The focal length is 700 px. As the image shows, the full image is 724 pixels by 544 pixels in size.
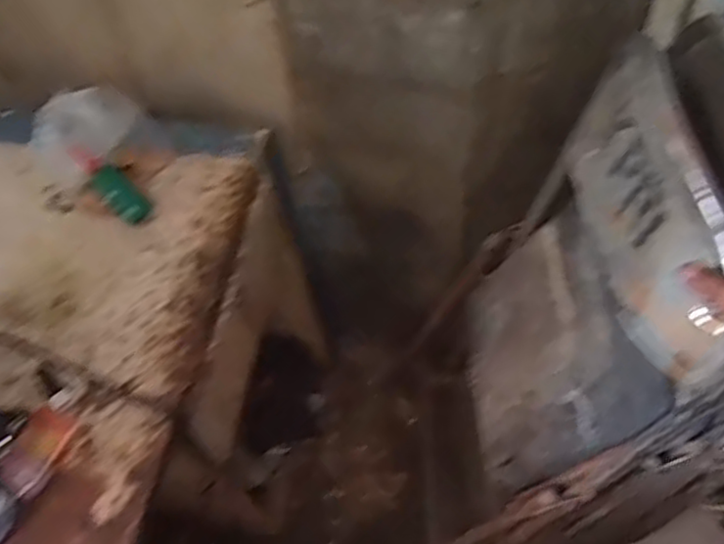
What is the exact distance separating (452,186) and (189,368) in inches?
20.47

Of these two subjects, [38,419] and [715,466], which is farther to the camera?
[715,466]

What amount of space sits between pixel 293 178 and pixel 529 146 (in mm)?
383

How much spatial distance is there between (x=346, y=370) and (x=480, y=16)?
970 mm

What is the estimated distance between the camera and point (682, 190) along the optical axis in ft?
2.006

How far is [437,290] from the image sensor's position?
132.2cm

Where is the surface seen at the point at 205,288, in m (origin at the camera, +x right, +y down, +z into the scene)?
(-0.186, 0.019, 0.836)

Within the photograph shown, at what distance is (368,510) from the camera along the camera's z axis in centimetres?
137.5

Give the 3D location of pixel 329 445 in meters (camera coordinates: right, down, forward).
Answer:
(-0.069, 0.364, 1.469)

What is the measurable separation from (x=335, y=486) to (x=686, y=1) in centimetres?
105.1

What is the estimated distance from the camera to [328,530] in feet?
4.299

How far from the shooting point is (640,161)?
672 millimetres

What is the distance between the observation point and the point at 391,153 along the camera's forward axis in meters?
1.074

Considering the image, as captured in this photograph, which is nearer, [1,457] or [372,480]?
[1,457]

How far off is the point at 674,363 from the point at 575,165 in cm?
25.0

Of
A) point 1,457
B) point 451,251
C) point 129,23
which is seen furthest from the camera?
point 451,251

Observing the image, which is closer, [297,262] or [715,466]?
[715,466]

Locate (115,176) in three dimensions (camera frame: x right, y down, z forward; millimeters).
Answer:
(-304, -118, 868)

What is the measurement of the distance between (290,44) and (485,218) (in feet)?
1.364

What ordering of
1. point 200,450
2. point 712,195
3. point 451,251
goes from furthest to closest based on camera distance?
point 451,251 > point 200,450 > point 712,195

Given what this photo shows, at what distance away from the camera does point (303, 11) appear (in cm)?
90.0

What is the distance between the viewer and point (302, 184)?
1.157m

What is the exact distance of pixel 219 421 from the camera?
2.891ft
